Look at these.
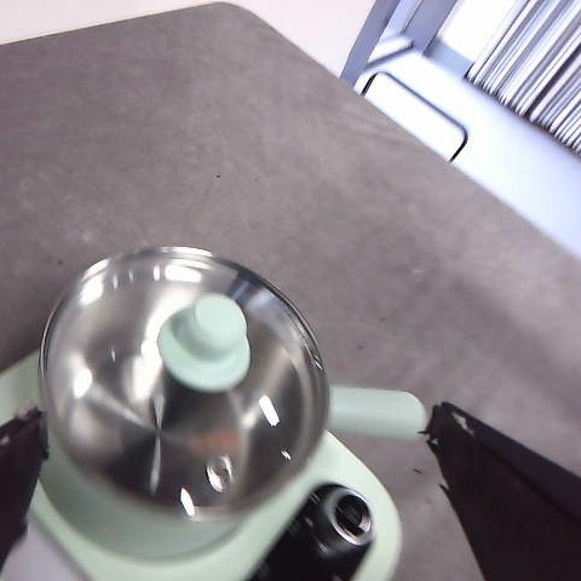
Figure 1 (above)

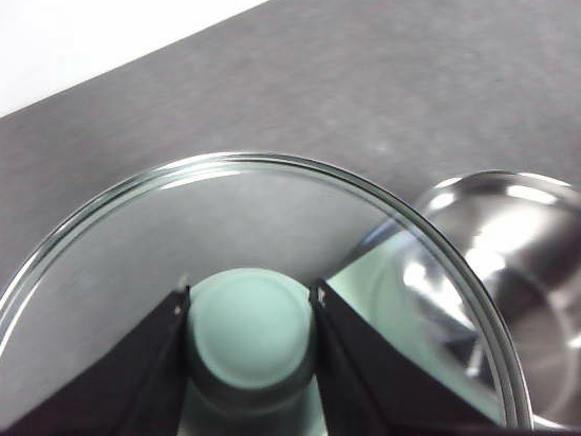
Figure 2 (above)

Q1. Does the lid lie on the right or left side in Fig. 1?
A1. left

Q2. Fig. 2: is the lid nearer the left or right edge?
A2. left

